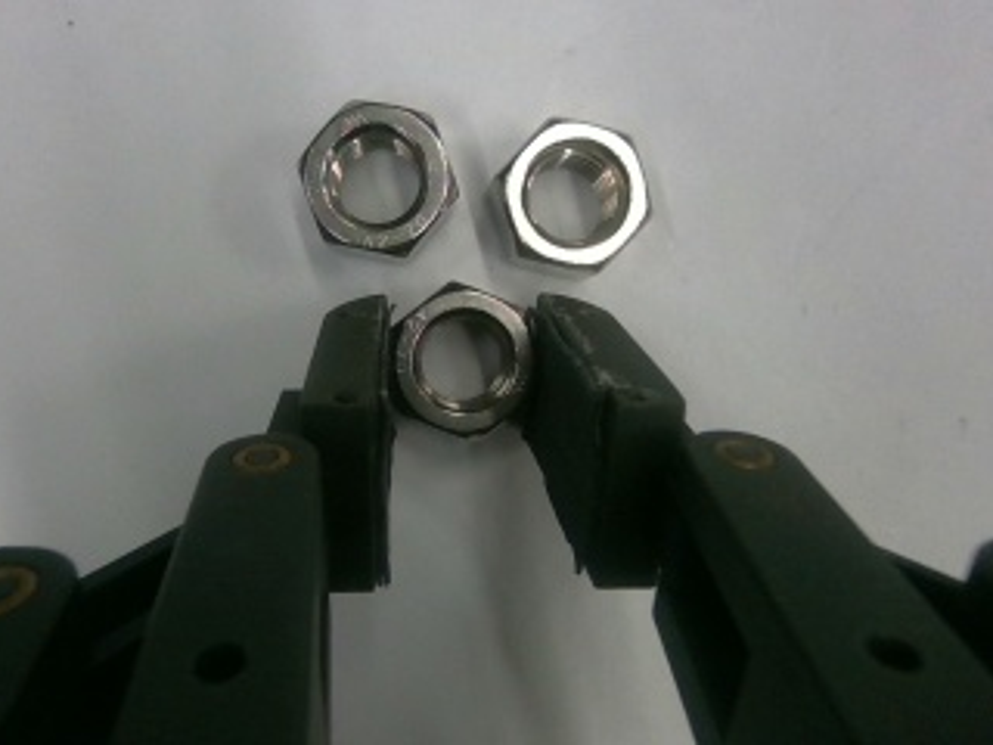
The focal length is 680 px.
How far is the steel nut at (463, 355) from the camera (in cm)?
8.7
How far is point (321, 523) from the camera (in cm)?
6.4
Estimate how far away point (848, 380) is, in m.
0.107
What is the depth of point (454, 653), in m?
0.109
